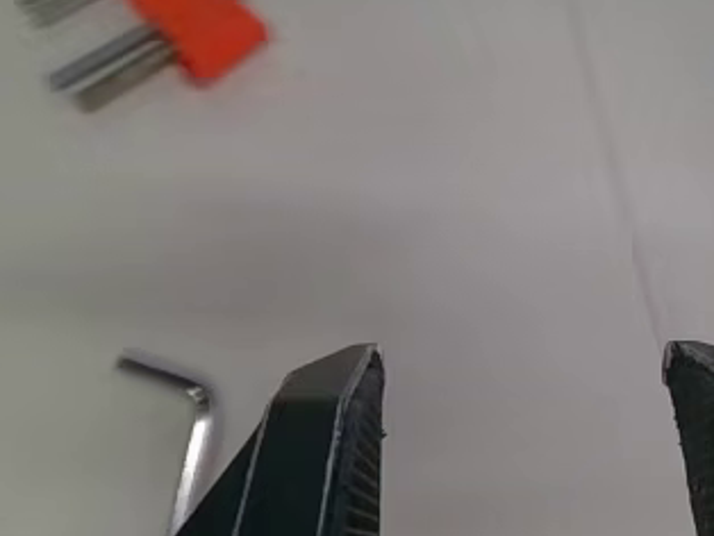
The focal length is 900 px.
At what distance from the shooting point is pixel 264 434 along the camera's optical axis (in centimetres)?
7.5

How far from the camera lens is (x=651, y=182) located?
338 mm

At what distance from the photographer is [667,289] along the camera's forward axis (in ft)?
1.039

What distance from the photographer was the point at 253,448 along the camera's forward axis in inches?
2.89

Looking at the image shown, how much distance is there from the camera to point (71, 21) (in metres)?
0.250

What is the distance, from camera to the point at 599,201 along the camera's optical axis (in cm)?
32.1

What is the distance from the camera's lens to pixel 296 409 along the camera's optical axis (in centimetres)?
7.7

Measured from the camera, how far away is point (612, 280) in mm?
306

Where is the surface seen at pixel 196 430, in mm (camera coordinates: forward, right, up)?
(213, -38, -39)

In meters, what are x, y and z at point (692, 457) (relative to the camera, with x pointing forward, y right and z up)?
(0.091, 0.035, -0.020)

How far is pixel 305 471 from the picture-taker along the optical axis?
0.231 feet

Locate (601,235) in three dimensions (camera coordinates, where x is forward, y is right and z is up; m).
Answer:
(0.315, 0.086, 0.011)
